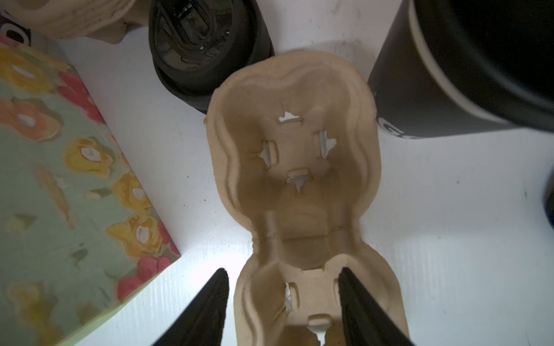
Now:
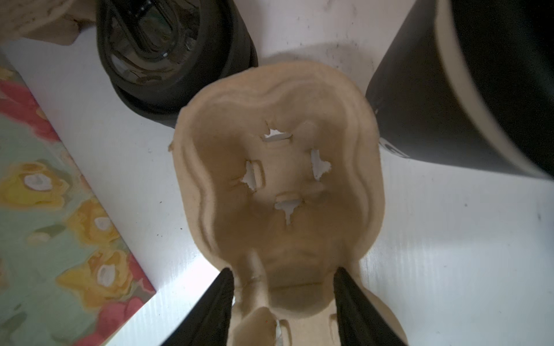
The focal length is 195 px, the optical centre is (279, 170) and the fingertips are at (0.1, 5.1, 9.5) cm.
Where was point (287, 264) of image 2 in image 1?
[298, 222]
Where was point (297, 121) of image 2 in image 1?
[308, 105]
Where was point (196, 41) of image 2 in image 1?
[228, 36]
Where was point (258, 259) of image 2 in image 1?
[273, 220]
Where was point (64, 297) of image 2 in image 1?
[113, 244]
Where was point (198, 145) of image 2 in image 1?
[226, 120]
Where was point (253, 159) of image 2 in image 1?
[269, 139]
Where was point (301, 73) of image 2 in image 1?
[312, 60]
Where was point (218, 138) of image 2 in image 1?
[242, 117]
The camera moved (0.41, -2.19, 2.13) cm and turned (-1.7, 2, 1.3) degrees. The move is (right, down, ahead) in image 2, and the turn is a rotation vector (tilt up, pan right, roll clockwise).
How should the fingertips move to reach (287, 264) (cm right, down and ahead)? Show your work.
Match in image 1: (298, 222)
Lens distortion: small
With the camera's turn undone = (298, 222) rotated by (1.7, -2, -1.3) degrees = (292, 215)
Disparity in y = 215 - 264 = -49 px
Pixels from centre = 215 - 170 = 45 px
Depth = (focal length * move down - pixels from centre * move ahead) / disparity = (195 * (-2.19) - 45 * 2.13) / (-49) = (-427.05 - 95.85) / (-49) = -522.9 / (-49) = 10.7 cm
Right of the camera: about 0.5 cm
Down from the camera: about 4.8 cm
From the fingertips = (right, down, depth) - fingertips = (0.5, 4.8, 10.7) - (0.1, 5.1, 9.5) = (0.4, -0.3, 1.2) cm
Between the fingers? maybe
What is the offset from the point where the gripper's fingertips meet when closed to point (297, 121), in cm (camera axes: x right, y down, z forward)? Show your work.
Match in image 1: (308, 105)
Lens distortion: small
With the camera's turn undone = (308, 105) rotated by (1.7, -2, -1.3) degrees = (300, 98)
Disparity in y = 98 - 121 = -23 px
Pixels from centre = 98 - 170 = -72 px
Depth = (focal length * move down - pixels from centre * move ahead) / disparity = (195 * (-2.19) - (-72) * 2.13) / (-23) = (-427.05 - (-153.36)) / (-23) = -273.69 / (-23) = 11.9 cm
Right of the camera: about 1.1 cm
Down from the camera: about -2.8 cm
From the fingertips = (right, down, depth) - fingertips = (1.1, -2.8, 11.9) - (0.1, 5.1, 9.5) = (1.0, -7.9, 2.4) cm
Between the fingers? no
